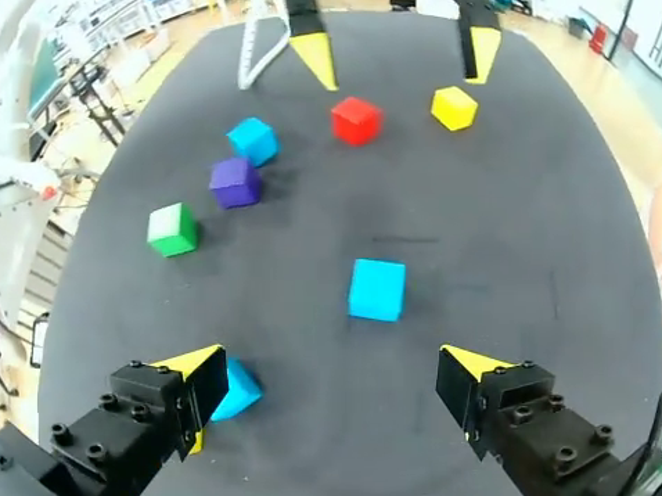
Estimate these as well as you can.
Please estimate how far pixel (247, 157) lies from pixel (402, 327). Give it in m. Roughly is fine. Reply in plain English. The real-world distance between pixel (247, 157) and pixel (402, 327) is approximately 0.18 m.
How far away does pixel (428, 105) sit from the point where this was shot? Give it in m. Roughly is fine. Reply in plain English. The range from the camera to pixel (428, 105) is 0.28 m.
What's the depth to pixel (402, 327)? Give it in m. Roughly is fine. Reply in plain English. The photo places pixel (402, 327) at a depth of 0.19 m.
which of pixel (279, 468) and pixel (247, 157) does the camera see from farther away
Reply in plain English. Of pixel (279, 468) and pixel (247, 157), the one sitting further away is pixel (247, 157).
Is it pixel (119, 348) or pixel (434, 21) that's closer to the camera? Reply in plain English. Of pixel (119, 348) and pixel (434, 21), the one in front from the camera's view is pixel (119, 348).
